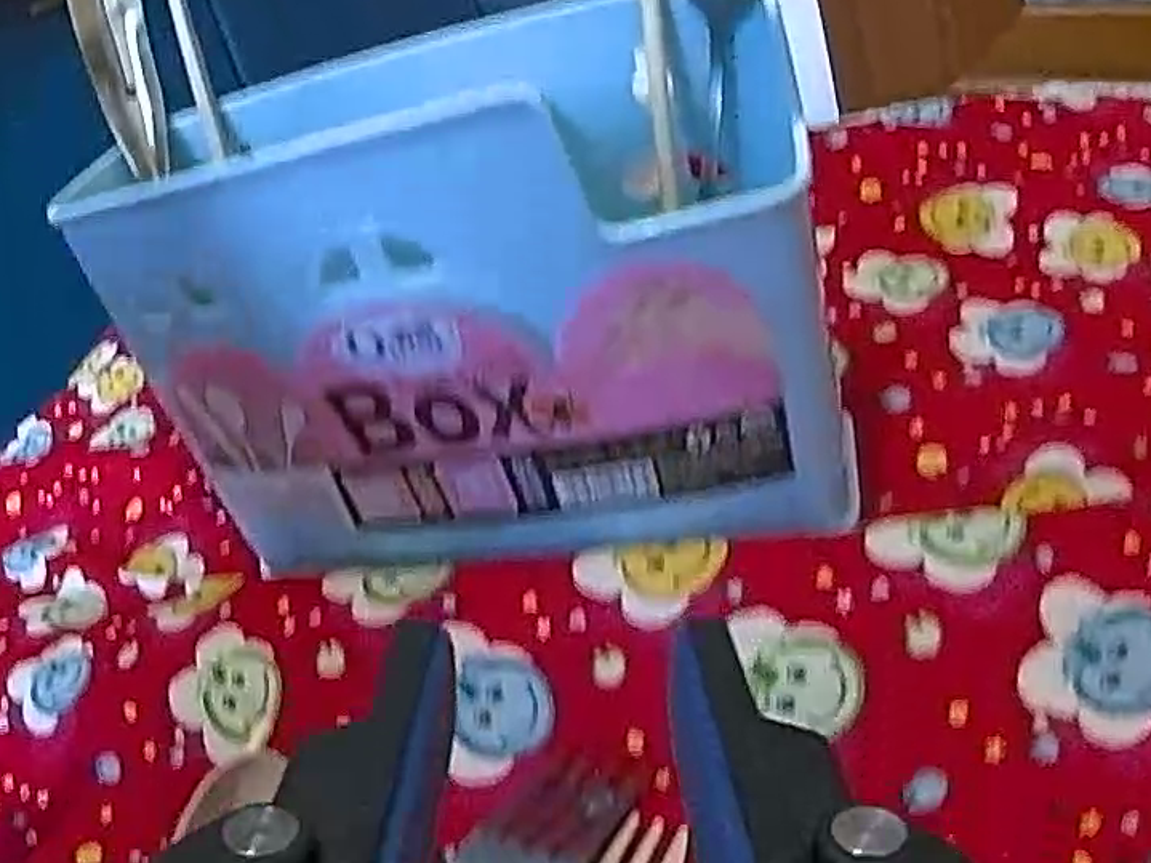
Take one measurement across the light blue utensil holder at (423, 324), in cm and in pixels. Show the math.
Real size ≈ 14.2 cm
Edge pixels: (408, 41), (481, 555)
Apparent size = √((481 − 408)² + (555 − 41)²) = 519 px
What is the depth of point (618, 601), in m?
0.243
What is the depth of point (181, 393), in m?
0.261
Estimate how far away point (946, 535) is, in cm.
22.2
